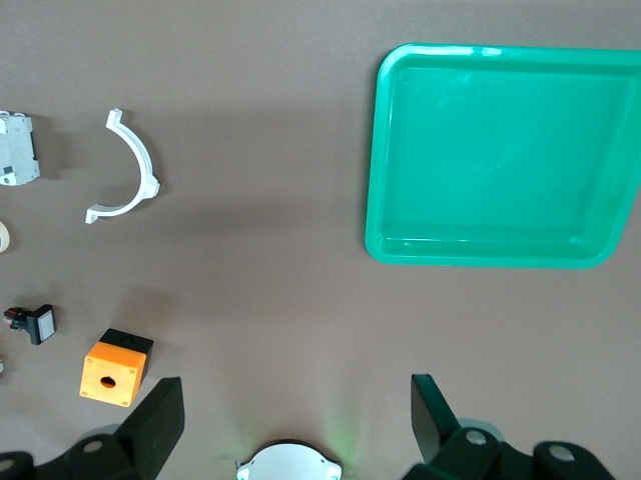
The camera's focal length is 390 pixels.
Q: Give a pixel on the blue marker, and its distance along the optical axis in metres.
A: Not in view
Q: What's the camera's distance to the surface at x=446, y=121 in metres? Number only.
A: 0.465
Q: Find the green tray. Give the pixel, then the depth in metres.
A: x=500, y=150, 0.479 m
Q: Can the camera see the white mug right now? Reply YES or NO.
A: NO
